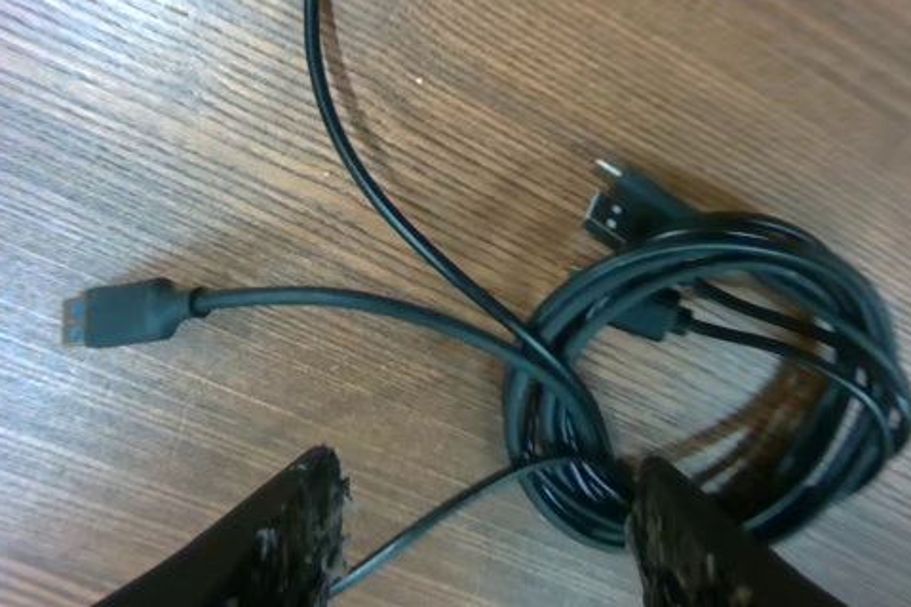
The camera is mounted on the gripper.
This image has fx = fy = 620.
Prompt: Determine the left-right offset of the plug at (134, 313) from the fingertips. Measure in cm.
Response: left: 8.0

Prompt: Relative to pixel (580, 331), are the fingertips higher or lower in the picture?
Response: lower

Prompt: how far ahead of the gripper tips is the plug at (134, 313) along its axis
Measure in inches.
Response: 1.9

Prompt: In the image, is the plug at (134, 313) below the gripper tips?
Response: no

